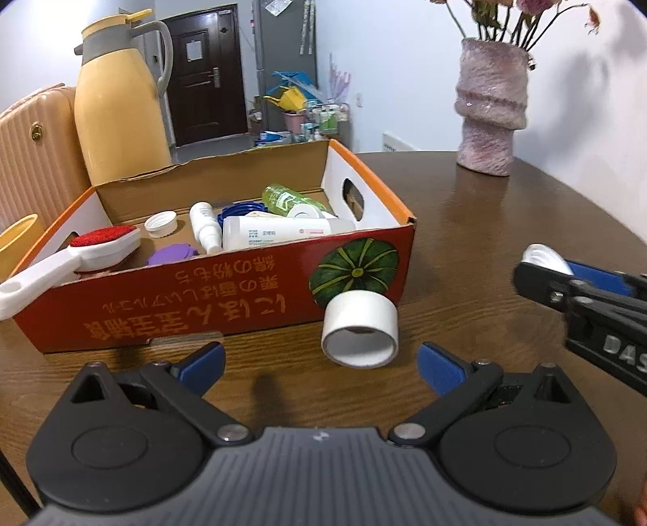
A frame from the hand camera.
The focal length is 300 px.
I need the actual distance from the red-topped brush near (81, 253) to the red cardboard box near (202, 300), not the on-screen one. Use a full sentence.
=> A straight line from the red-topped brush near (81, 253) to the red cardboard box near (202, 300) would be 4.8 inches long.
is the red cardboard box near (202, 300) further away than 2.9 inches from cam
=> Yes.
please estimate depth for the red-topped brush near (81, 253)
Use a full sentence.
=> The distance from the camera to the red-topped brush near (81, 253) is 7.2 inches.
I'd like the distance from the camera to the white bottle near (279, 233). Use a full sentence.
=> The distance from the camera to the white bottle near (279, 233) is 6.9 inches.
